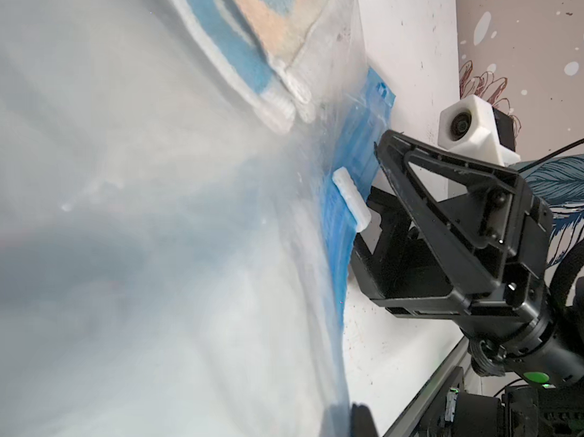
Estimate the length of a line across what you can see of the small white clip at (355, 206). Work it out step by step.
Actual span ≈ 3.7 cm
Edges: (338, 168), (365, 228)
Span in pixels = √((365 − 338)² + (228 − 168)²) = 66 px
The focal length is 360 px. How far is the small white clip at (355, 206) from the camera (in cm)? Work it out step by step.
Distance from the camera = focal length × actual span / span in pixels = 360 × 3.7 / 66 = 20.2 cm
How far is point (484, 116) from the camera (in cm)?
23.3
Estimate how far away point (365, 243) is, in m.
0.22
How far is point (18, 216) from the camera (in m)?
0.09
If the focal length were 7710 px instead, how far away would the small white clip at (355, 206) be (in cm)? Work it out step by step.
Distance from the camera = focal length × actual span / span in pixels = 7710 × 3.7 / 66 = 432.2 cm
